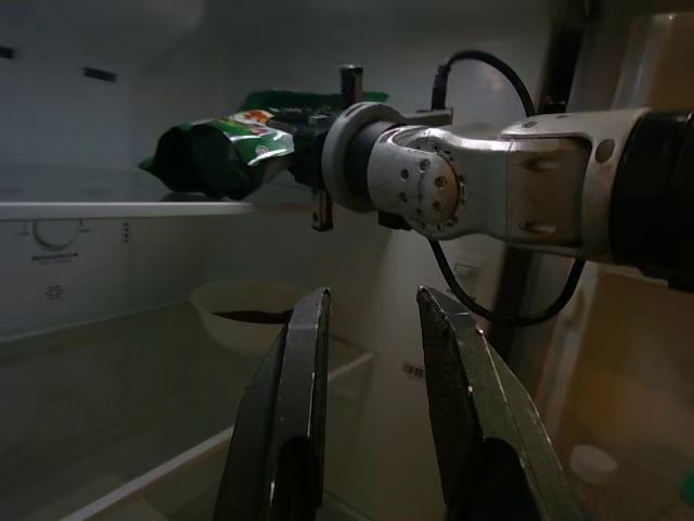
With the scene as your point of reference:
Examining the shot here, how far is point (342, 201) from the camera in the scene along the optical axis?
0.255 metres

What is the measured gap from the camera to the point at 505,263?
40.0 centimetres

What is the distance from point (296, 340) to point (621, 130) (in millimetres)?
132

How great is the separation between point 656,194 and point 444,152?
85 mm

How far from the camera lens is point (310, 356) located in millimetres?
79

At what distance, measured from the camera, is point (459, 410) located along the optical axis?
7.4 cm

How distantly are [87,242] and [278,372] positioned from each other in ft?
1.642

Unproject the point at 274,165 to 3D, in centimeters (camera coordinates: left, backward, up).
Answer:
(4.8, -28.2, 6.0)

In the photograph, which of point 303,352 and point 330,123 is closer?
point 303,352

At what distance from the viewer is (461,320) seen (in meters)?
0.087

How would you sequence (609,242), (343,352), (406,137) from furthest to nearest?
(343,352), (406,137), (609,242)

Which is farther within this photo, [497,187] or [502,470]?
[497,187]

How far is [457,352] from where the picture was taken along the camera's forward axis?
80 mm

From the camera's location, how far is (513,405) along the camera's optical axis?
0.071 metres

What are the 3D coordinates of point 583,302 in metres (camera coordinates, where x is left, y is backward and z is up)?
(-0.183, -0.345, -0.034)

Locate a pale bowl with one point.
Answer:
(253, 316)

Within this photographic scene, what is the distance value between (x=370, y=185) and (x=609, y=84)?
23.4 centimetres

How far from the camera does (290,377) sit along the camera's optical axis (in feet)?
0.246
